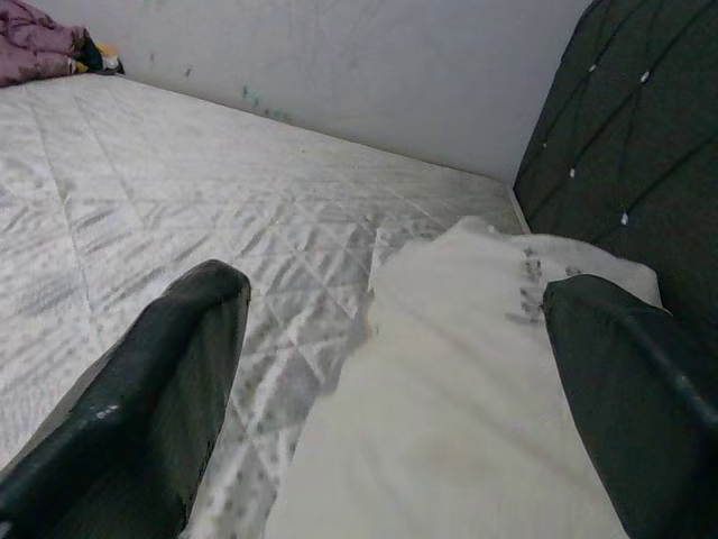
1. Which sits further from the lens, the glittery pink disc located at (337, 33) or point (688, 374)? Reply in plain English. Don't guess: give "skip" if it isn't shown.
skip
2. Give a pixel on a pillow, and its distance along the optical axis in centimetres. Don't guess: give "skip" if it isn't shown.
(471, 372), 30 centimeters
